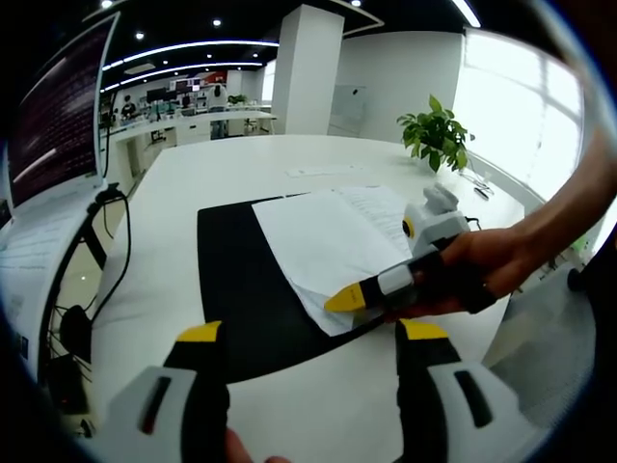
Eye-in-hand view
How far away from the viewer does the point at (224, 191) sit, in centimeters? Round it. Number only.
43
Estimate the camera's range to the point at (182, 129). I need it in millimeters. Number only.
1668
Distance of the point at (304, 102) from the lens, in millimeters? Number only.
2505
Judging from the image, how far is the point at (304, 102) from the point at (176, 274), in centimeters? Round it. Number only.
297
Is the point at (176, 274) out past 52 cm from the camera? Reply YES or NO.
NO.
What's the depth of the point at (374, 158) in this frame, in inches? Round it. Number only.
33
